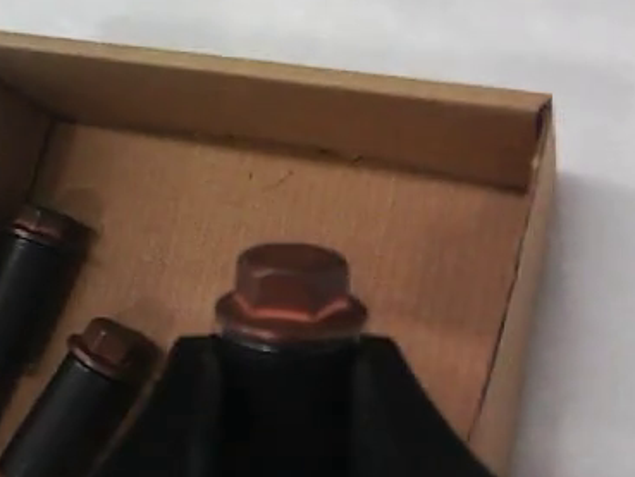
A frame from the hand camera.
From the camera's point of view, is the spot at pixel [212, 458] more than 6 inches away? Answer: No
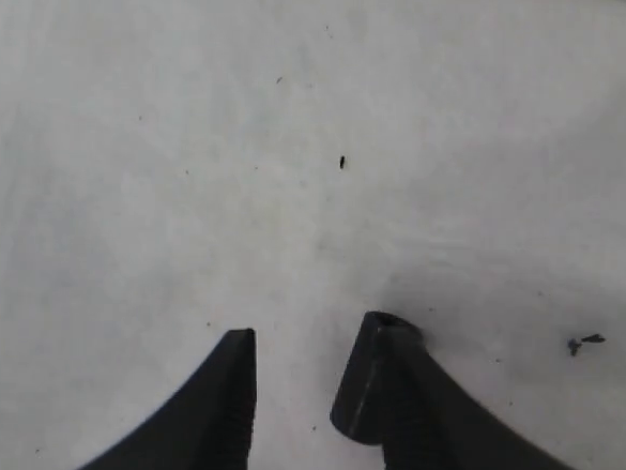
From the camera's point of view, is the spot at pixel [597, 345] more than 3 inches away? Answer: Yes
